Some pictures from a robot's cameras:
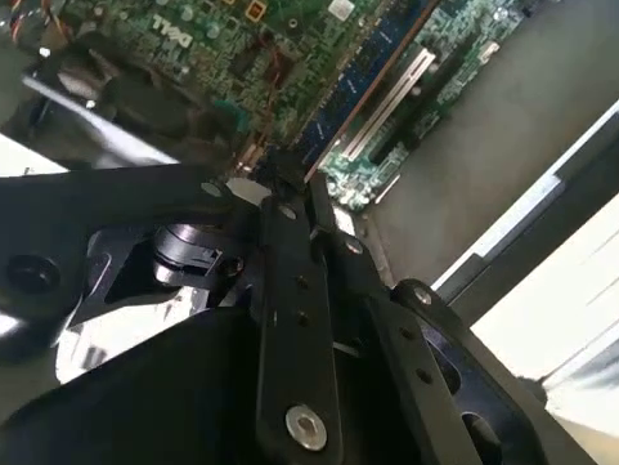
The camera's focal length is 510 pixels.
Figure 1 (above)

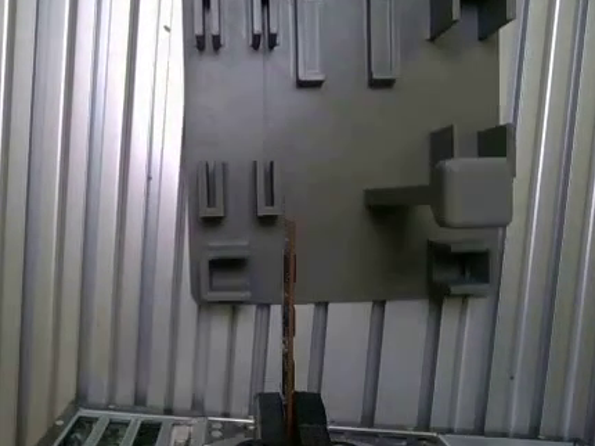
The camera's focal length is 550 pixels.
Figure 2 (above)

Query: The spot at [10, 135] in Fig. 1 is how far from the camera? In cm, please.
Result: 18.2 cm
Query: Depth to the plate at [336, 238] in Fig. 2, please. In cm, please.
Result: 36.5 cm
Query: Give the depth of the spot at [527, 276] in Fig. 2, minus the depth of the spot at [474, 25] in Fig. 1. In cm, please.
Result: 6.7 cm
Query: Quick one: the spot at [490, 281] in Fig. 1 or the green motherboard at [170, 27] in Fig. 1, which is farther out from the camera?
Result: the green motherboard at [170, 27] in Fig. 1
